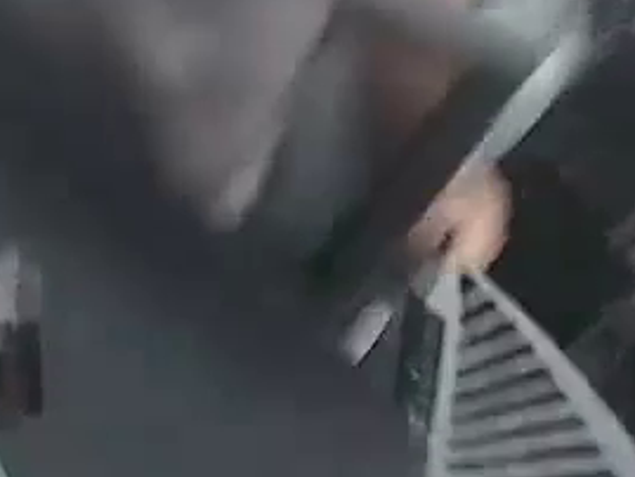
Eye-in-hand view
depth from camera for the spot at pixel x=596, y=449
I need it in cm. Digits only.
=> 9.9
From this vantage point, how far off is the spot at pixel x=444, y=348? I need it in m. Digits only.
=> 0.110
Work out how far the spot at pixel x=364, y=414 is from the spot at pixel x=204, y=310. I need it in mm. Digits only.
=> 88
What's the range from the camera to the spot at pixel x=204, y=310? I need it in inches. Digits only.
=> 20.3
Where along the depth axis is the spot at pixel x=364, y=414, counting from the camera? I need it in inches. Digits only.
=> 20.7
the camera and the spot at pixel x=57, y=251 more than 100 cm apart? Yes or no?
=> No
